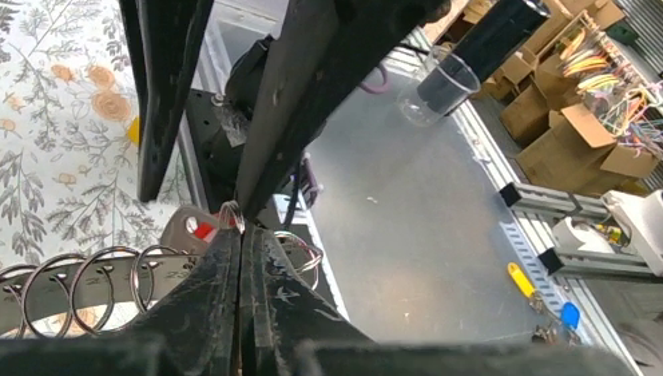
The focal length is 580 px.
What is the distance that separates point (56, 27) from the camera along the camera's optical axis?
21.63 inches

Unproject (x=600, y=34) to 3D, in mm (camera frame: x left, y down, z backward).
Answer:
(-1576, -914, -3588)

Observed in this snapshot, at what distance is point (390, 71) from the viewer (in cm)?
92.9

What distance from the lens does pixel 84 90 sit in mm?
519

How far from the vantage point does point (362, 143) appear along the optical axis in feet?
2.45

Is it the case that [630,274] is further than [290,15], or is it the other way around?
[630,274]

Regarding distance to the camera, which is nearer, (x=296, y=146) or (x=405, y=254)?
(x=296, y=146)

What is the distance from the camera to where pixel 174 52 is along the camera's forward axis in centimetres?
12.4

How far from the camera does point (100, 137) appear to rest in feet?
1.63

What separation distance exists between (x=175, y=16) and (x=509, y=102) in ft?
12.25

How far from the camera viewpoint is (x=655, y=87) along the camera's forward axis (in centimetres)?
385.2

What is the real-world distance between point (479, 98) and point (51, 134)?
10.763 feet

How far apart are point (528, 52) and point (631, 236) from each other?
2834mm

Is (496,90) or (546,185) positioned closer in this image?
(546,185)

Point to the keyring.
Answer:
(48, 293)

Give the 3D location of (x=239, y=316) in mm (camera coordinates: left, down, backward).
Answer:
(15, 20, -90)

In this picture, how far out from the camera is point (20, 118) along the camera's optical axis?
0.46 m

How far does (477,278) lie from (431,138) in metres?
0.24
